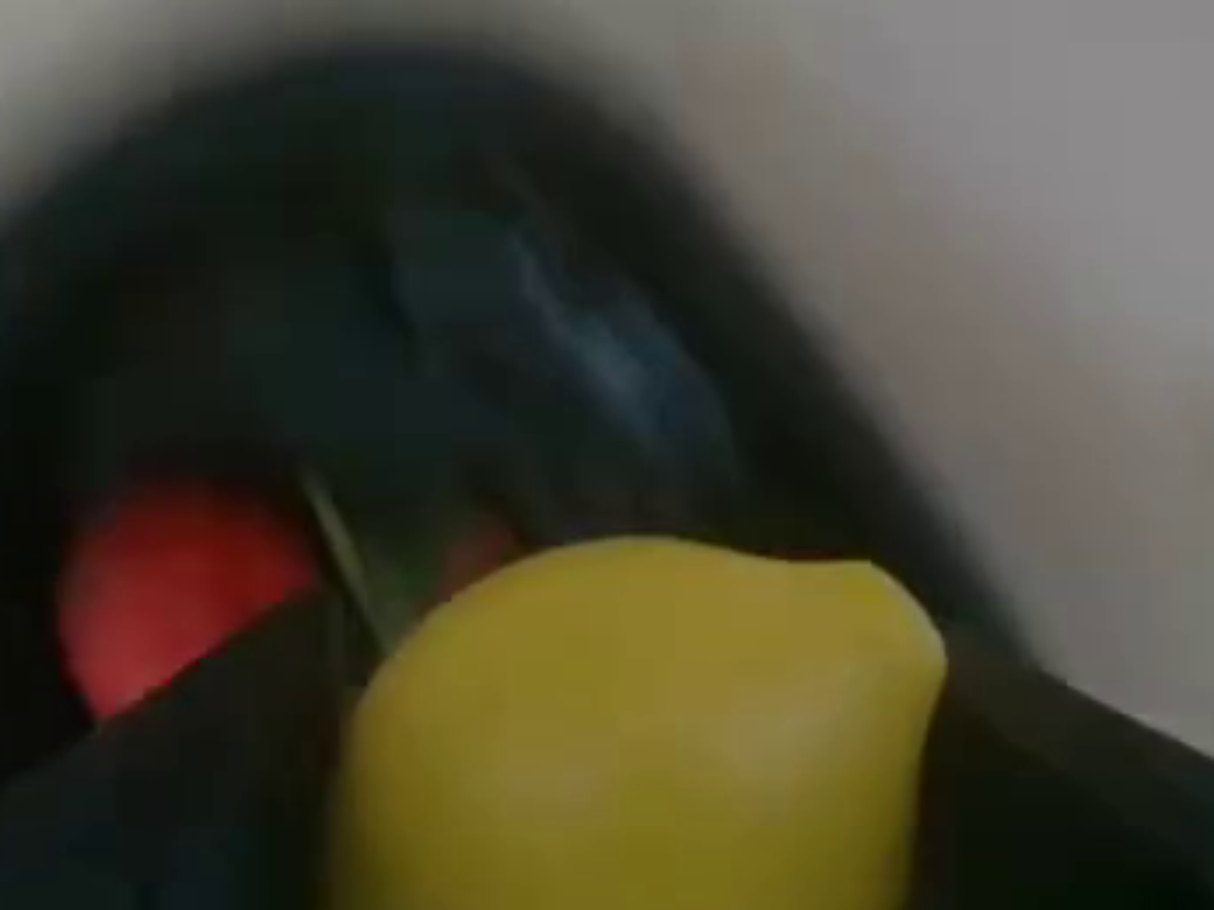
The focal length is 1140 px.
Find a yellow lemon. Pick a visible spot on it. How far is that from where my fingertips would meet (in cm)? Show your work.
Where the fingertips would meet: at (623, 640), depth: about 10.9 cm
Yellow lemon: at (610, 799), depth: about 7.9 cm
Ahead = object depth - fingertip depth = 7.9 - 10.9 = -3.0 cm
Right of the fingertips: about -0.4 cm
Down from the fingertips: about 0.6 cm
Straight-line distance = sqrt(ahead^2 + right^2 + down^2) = sqrt((-3.0)^2 + (-0.4)^2 + 0.6^2) = 3.1 cm
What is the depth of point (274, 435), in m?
0.207
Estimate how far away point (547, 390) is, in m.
0.202
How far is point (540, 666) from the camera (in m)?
0.084
